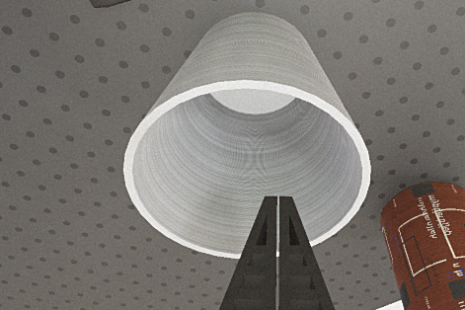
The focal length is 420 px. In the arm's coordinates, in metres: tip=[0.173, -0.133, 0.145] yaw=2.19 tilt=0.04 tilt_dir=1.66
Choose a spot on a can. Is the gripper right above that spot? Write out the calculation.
Can: pixel (453, 271)
Spot straight below the gripper: (273, 46)
Offset right in the image ≈ 0.097 m
Offset up in the image ≈ -0.101 m
Image right, in the arm's axes = (cos(yaw), sin(yaw)) = (cos(2.19), sin(2.19)) = (-0.580, 0.814)
Image up, in the arm's axes = (-sin(yaw), cos(yaw)) = (-0.814, -0.580)
Move = offset right × image right + offset up × image up = 0.097 × (-0.580, 0.814) + (-0.101) × (-0.814, -0.580) = (0.026, 0.138) m
New position = tip + move = (0.173, -0.133) + (0.026, 0.138) = (0.199, 0.005) m
Length of the move = √(0.026² + 0.138²) = 0.140 m
Lined up (within 0.02 m)? 0.140 ≥ 0.02, so no
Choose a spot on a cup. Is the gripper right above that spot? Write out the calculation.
Cup: pixel (246, 140)
Spot straight below the gripper: (273, 46)
Offset right in the image ≈ -0.014 m
Offset up in the image ≈ -0.046 m
Image right, in the arm's axes = (cos(yaw), sin(yaw)) = (cos(2.19), sin(2.19)) = (-0.580, 0.814)
Image up, in the arm's axes = (-sin(yaw), cos(yaw)) = (-0.814, -0.580)
Move = offset right × image right + offset up × image up = -0.014 × (-0.580, 0.814) + (-0.046) × (-0.814, -0.580) = (0.046, 0.015) m
New position = tip + move = (0.173, -0.133) + (0.046, 0.015) = (0.219, -0.118) m
Length of the move = √(0.046² + 0.015²) = 0.048 m
Lined up (within 0.02 m)? 0.048 ≥ 0.02, so no
